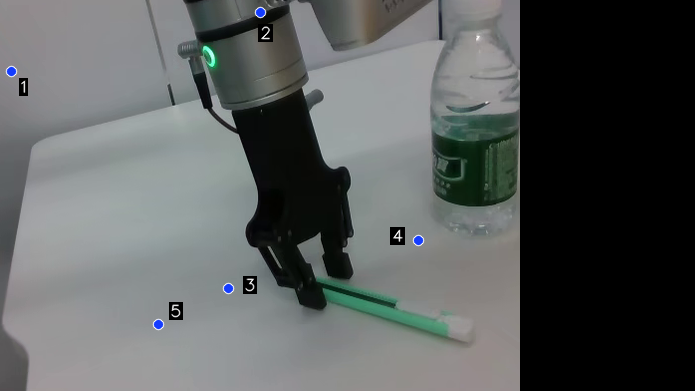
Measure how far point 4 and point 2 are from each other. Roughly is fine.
0.23 m

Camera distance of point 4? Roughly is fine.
0.47 m

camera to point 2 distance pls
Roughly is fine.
0.33 m

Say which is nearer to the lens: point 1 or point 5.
point 5

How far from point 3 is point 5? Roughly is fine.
0.06 m

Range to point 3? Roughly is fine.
0.46 m

